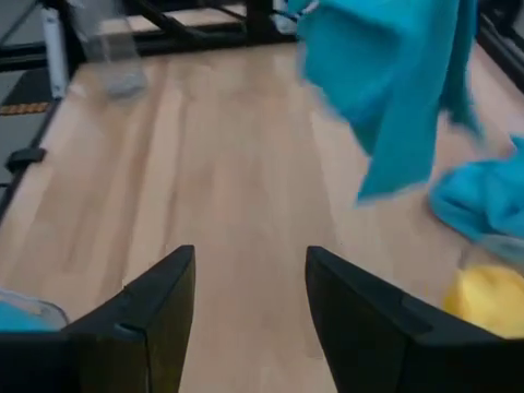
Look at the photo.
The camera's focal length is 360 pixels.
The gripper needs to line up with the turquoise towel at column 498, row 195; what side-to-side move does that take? 0.270 metres to the right
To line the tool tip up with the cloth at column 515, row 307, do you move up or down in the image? Down
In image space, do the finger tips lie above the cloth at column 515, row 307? Yes
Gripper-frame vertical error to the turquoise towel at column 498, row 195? 0.067 metres down
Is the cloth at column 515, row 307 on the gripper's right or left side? Right
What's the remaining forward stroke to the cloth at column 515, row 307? 0.097 metres
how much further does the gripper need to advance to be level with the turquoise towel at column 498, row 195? 0.239 metres
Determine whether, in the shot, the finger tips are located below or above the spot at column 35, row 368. Above
